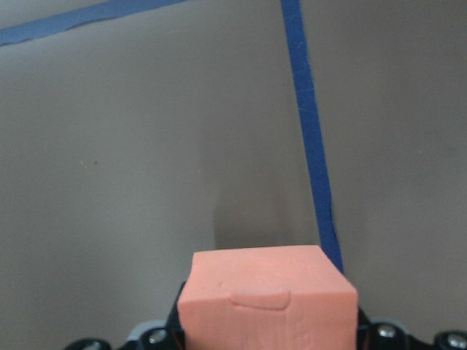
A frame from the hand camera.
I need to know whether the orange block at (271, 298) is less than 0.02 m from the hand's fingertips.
No.
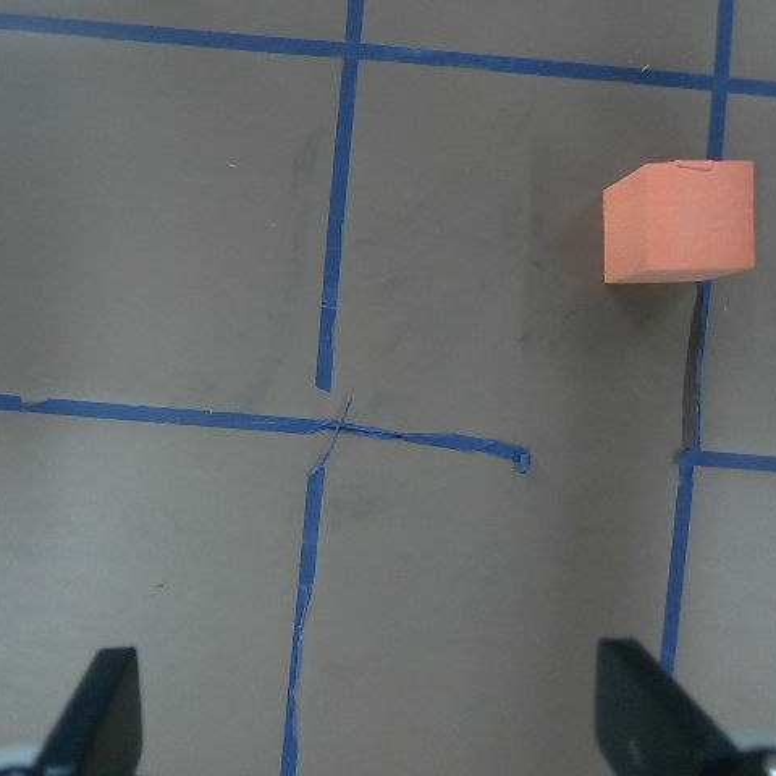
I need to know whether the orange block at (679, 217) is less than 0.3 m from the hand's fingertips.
No.
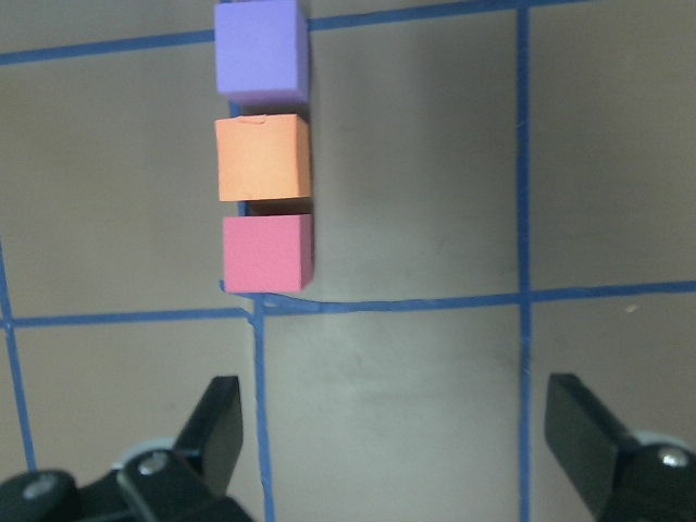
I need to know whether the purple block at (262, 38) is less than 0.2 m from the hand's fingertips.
No.
